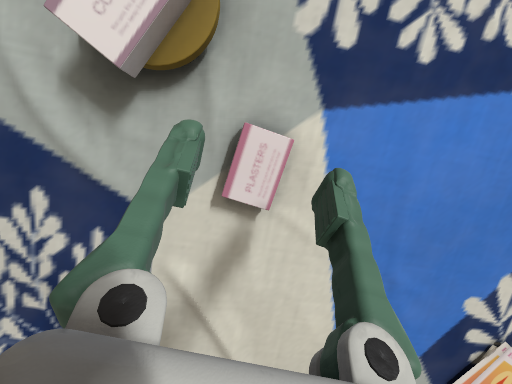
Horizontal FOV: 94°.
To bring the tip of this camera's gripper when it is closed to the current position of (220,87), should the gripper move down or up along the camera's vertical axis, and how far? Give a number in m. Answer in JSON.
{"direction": "up", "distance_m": 0.072}

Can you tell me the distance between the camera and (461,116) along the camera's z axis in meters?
0.22

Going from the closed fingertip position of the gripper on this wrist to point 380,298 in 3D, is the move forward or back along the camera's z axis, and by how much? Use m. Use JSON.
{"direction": "back", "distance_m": 0.057}

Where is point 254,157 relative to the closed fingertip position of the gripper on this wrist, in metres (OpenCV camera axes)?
(-0.005, -0.014, 0.054)

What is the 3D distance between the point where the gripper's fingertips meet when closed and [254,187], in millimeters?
60

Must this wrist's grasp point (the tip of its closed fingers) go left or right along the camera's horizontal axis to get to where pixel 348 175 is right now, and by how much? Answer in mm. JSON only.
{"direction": "right", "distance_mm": 46}

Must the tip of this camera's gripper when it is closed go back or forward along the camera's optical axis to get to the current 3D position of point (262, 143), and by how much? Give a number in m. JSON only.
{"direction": "forward", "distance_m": 0.052}

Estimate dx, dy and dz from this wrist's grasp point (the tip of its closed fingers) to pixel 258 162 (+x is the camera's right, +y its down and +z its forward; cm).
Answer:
(-0.2, -1.0, 5.5)

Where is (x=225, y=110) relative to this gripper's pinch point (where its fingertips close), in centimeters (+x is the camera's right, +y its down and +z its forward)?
(-2.9, -5.5, 6.4)

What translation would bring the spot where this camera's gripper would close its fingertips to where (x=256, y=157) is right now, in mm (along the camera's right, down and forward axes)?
(-3, -14, 54)

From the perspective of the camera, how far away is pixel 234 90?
19.7 centimetres

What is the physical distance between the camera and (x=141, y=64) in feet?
0.53

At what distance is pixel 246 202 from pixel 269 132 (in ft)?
0.19

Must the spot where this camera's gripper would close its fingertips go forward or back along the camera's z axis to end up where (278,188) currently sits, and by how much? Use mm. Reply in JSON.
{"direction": "forward", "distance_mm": 82}

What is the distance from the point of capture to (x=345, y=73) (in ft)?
0.66

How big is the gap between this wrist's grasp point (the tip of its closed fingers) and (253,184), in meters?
0.06

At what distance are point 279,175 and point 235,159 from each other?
3.8 cm

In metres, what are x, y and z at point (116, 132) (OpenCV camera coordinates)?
(-0.115, -0.049, 0.196)

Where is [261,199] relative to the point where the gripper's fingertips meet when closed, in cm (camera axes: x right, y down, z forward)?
(0.1, 2.0, 6.2)

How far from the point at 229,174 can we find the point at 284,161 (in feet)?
0.15
